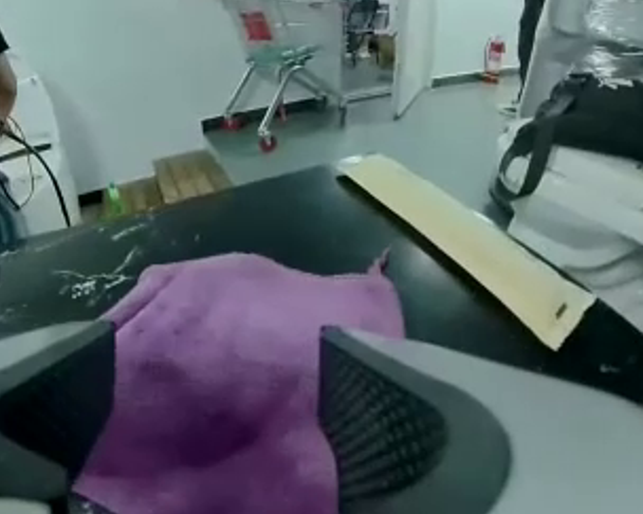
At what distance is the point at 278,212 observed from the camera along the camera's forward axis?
0.807ft

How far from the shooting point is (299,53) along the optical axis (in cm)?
139.2

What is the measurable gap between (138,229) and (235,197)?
0.276ft

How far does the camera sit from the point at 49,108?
1.039 meters

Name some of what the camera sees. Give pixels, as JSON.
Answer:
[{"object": "purple towel", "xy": [233, 379]}]

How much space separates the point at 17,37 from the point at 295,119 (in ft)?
5.503

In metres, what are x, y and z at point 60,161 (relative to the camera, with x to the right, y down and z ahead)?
(-1.187, -0.391, 1.097)

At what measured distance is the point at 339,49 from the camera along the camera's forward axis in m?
1.845

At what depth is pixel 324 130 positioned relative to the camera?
1808 millimetres

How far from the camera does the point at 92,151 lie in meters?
1.395

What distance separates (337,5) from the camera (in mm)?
1640

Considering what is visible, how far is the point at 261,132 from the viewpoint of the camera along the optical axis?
4.803 feet

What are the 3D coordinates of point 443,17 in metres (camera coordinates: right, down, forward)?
(1.124, -1.818, 2.196)

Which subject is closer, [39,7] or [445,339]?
[445,339]

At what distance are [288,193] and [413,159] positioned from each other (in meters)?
1.467

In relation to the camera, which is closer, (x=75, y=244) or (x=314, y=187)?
(x=75, y=244)

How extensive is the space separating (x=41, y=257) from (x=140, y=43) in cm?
163.9
